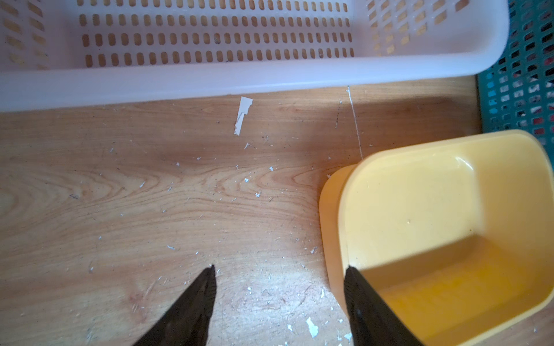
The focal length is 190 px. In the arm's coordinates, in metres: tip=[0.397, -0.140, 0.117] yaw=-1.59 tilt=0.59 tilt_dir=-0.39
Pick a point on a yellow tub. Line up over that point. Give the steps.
Yellow tub: pixel (437, 215)
Going straight down, the gripper lands at: (256, 229)
Gap right in the picture ~ 0.221 m
Gap up in the picture ~ 0.005 m
Picture right, in the arm's axes = (cos(yaw), sin(yaw)) = (cos(-1.59), sin(-1.59)) = (-0.019, -1.000)
Picture up, in the arm's axes = (-sin(yaw), cos(yaw)) = (1.000, -0.019)
Move = gap right * picture right + gap up * picture up = 0.221 * (-0.019, -1.000) + 0.005 * (1.000, -0.019) = (0.001, -0.221) m
Goal = tip + move = (0.397, -0.140) + (0.001, -0.221) = (0.398, -0.361) m
Distance to move = sqrt(0.001**2 + (-0.221)**2) = 0.221 m
Lined up before the move (within 0.02 m)? 0.221 >= 0.02, so no
